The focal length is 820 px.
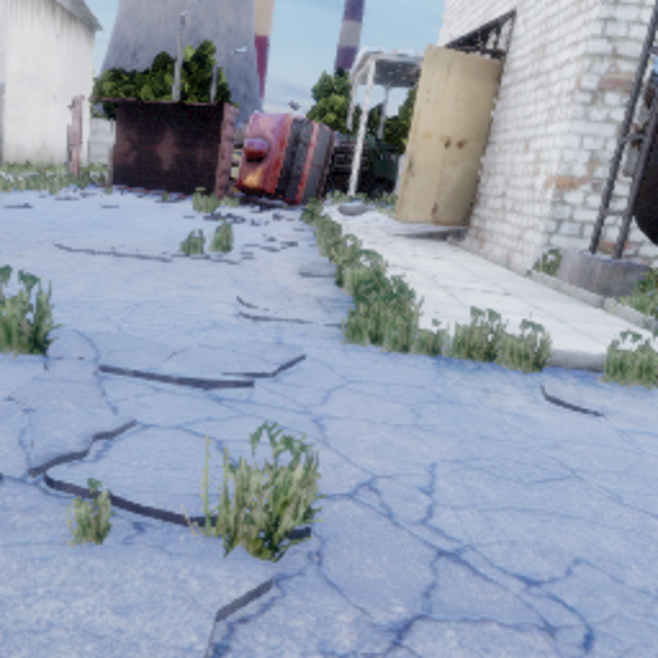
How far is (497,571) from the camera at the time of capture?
2.98m

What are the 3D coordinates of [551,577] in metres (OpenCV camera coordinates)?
(0.78, 0.91, 3.01)

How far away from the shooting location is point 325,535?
9.94 feet

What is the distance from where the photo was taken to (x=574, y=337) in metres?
8.98

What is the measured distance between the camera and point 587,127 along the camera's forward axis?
16.5 meters

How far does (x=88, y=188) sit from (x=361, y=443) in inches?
1062

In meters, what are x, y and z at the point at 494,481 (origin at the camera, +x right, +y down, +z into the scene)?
(0.75, 0.75, 3.99)

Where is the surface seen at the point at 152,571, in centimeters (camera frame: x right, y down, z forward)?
(-55, 76, 243)

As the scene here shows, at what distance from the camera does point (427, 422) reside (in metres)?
4.87

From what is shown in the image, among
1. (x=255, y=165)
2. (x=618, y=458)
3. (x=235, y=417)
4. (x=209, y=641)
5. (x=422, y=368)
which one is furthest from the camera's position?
(x=255, y=165)

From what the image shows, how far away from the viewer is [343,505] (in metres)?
3.37

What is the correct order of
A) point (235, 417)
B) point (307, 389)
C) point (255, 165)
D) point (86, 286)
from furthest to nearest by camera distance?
point (255, 165) > point (86, 286) > point (307, 389) > point (235, 417)

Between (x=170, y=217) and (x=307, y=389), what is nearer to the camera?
(x=307, y=389)

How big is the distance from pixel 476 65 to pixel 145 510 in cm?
2062

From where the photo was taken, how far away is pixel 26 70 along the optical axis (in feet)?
127

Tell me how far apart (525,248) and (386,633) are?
15.8 metres

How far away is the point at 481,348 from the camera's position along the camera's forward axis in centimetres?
697

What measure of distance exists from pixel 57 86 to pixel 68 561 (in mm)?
45859

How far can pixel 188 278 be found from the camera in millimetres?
9608

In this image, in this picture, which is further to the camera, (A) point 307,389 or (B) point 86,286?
(B) point 86,286

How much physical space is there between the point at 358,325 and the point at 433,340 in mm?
600

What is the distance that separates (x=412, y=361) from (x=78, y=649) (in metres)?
4.89

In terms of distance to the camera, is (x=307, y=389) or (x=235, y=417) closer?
(x=235, y=417)
